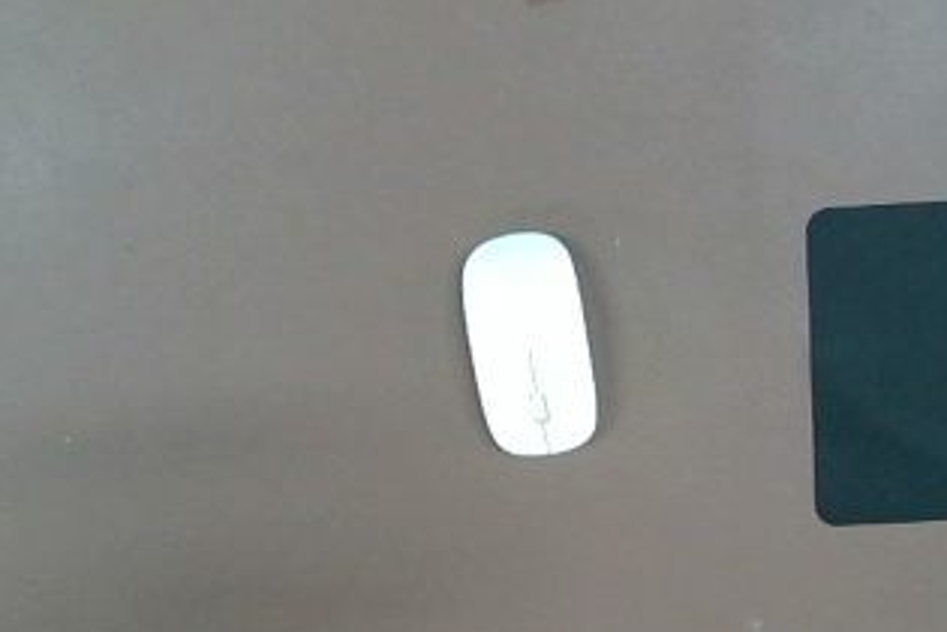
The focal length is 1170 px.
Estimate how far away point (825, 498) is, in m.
0.599
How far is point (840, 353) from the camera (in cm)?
58.6
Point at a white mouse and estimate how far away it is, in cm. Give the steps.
Pixel: (518, 275)
Endpoints: (511, 233), (547, 453)
Size in pixels = √((547 − 511)² + (453 − 233)²) = 223 px
Physical size ≈ 11.4 cm
Distance from the camera = focal length × physical size / size in pixels = 1170 × 11.4 / 223 = 59.8 cm
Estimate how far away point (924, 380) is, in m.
0.585
